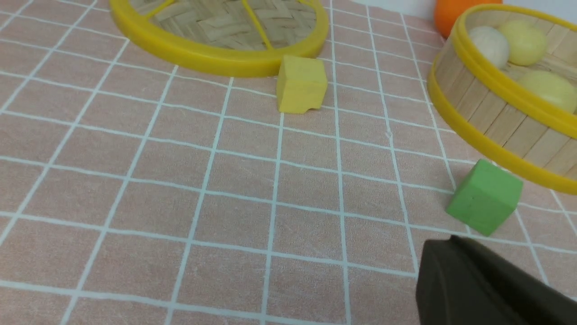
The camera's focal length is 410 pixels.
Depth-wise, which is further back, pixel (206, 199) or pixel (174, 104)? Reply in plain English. Pixel (174, 104), I'd say.
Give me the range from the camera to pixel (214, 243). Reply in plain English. 25.9 cm or so.
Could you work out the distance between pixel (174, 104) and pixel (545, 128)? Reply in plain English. I'd say 30.7 cm.
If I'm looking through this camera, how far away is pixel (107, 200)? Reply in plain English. About 26.2 cm.
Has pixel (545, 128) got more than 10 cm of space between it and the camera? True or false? True
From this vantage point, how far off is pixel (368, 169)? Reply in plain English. Maybe 33.6 cm.
